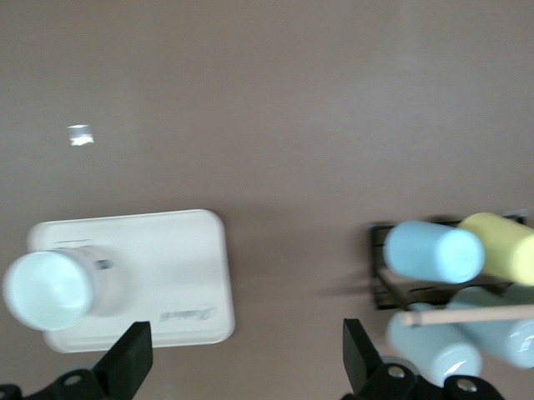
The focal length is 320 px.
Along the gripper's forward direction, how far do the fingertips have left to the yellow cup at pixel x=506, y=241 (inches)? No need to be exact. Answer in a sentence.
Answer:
In the pointing direction, the distance still to close between the jaws and the yellow cup at pixel x=506, y=241 is 7 in.
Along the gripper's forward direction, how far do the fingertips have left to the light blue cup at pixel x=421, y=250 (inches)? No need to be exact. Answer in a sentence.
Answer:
In the pointing direction, the distance still to close between the jaws and the light blue cup at pixel x=421, y=250 is 8 in.
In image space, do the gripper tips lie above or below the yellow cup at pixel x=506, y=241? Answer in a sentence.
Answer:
In the picture, the gripper tips are below the yellow cup at pixel x=506, y=241.
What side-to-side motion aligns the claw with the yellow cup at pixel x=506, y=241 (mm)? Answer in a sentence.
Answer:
In the left-right direction, the yellow cup at pixel x=506, y=241 is displaced from the claw by 264 mm to the right.
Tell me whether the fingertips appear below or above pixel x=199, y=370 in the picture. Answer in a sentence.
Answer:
The fingertips appear above pixel x=199, y=370 in the picture.
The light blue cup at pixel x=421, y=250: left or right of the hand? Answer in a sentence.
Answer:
Relative to the end effector, the light blue cup at pixel x=421, y=250 falls on the right.
